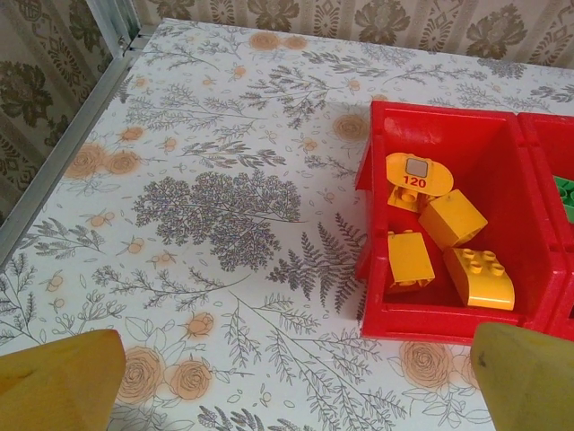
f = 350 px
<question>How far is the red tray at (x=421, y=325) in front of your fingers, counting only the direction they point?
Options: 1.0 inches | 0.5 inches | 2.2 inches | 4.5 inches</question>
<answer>4.5 inches</answer>
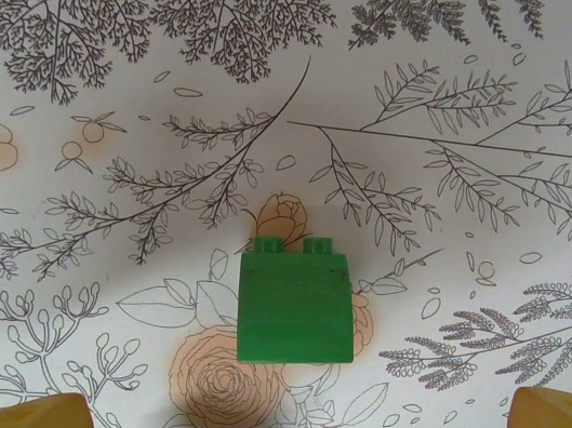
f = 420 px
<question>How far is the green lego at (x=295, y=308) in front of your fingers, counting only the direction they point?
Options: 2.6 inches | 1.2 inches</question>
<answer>1.2 inches</answer>
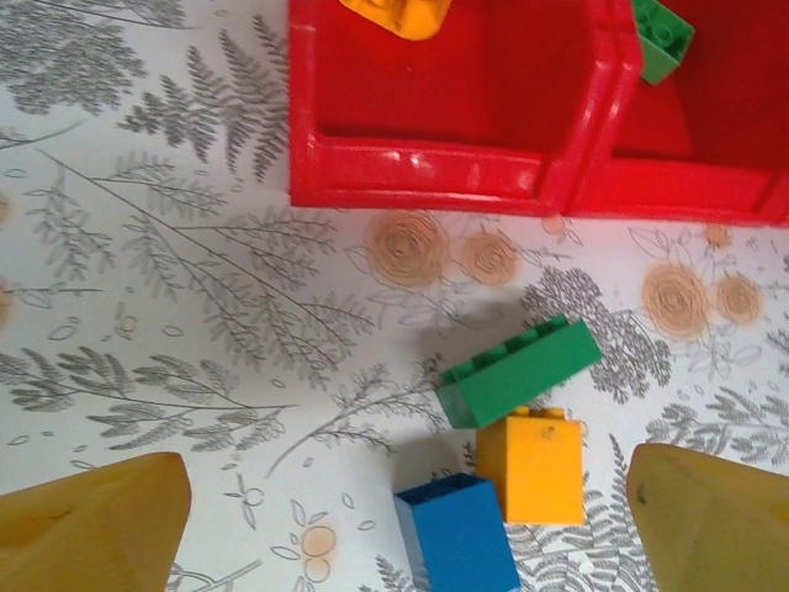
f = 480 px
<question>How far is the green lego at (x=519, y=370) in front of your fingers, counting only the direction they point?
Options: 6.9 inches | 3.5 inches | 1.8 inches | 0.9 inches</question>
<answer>3.5 inches</answer>
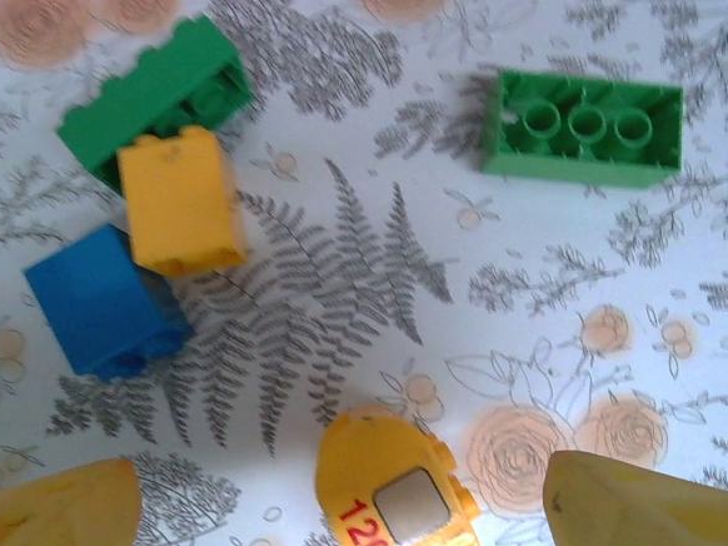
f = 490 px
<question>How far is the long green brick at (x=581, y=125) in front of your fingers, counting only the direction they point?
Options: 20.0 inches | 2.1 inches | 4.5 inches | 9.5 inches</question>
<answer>4.5 inches</answer>
